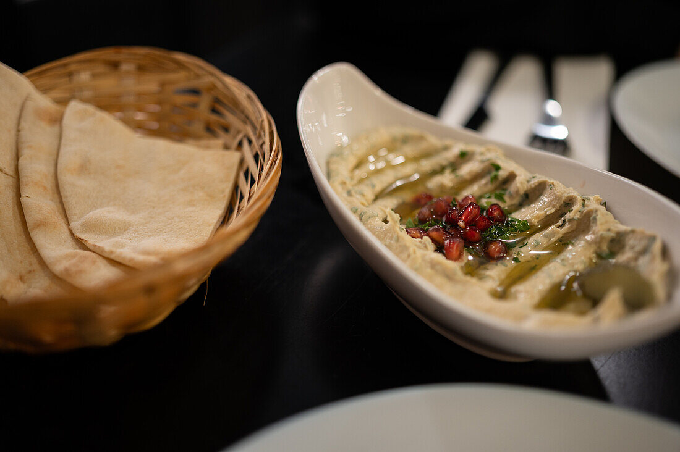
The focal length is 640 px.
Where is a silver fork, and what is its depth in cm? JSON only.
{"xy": [550, 122], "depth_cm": 45.4}
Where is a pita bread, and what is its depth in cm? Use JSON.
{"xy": [49, 200], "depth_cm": 30.1}
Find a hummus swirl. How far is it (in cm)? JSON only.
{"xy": [531, 254], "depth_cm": 28.1}
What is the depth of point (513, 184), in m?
0.315
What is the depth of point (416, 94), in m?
0.501
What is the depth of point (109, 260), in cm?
27.5
